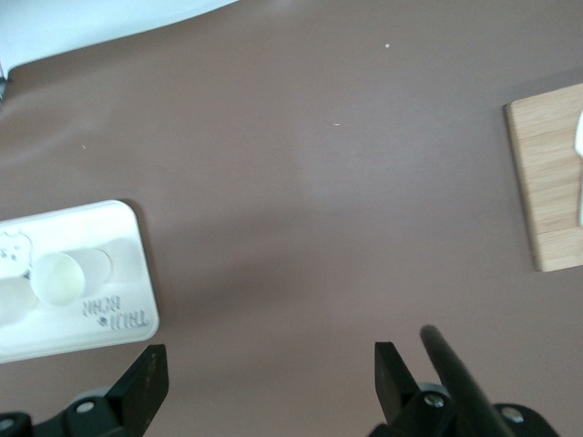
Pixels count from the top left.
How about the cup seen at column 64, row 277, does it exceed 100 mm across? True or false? False.
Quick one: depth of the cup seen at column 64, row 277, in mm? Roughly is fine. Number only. 472
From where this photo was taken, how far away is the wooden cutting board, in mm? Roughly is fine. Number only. 464
